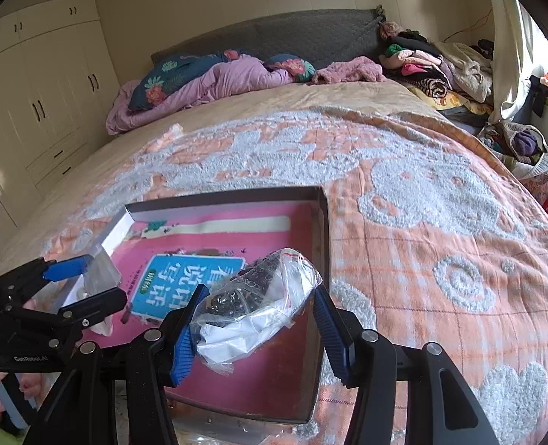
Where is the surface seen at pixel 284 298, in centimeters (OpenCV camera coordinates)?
(0.5, 3.3, 9.7)

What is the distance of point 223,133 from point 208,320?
607mm

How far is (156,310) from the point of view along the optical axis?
197mm

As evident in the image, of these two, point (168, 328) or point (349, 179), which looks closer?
point (168, 328)

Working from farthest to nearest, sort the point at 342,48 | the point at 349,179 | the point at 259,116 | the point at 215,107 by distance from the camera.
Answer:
the point at 342,48, the point at 215,107, the point at 259,116, the point at 349,179

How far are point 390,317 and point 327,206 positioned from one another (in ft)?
0.390

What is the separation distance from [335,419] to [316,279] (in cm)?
10.5

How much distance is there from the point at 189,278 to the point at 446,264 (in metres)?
0.263

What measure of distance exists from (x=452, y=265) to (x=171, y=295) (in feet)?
0.936

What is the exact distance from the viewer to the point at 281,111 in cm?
70.8

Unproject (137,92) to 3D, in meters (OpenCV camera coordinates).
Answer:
(-0.869, -0.862, 1.135)

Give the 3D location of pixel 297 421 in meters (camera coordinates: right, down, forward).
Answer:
(0.014, 0.106, 0.090)

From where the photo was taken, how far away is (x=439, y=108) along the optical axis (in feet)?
3.218

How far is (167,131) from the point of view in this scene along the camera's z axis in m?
0.680

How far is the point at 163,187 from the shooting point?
1.348 ft

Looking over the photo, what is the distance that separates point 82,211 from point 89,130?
220.7cm

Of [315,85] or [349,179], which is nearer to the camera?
[349,179]

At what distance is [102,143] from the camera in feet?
6.437

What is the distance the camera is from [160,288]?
217 millimetres

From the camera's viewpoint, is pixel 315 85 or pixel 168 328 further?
pixel 315 85

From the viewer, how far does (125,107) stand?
48.33 inches

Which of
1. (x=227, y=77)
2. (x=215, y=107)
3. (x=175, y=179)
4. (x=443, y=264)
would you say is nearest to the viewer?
(x=443, y=264)

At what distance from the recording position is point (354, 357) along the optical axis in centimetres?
6.5
